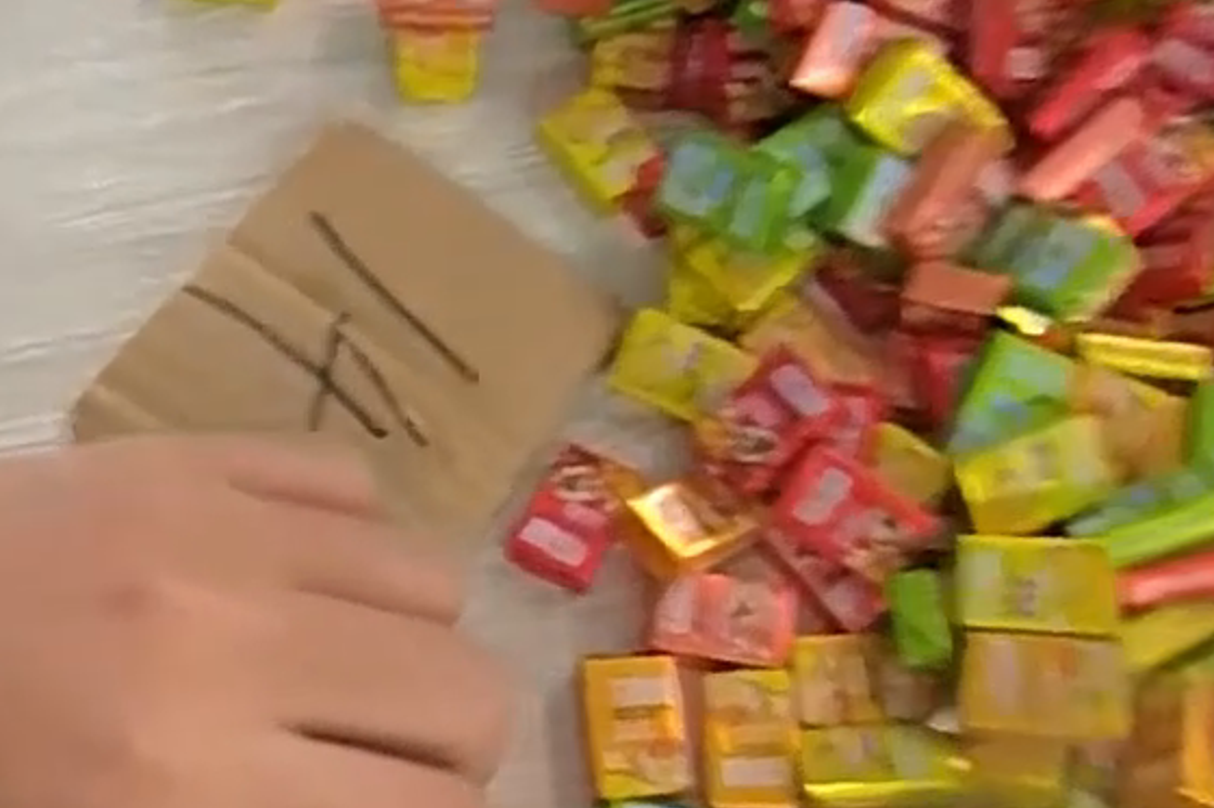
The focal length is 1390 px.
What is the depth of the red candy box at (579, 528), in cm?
26.8
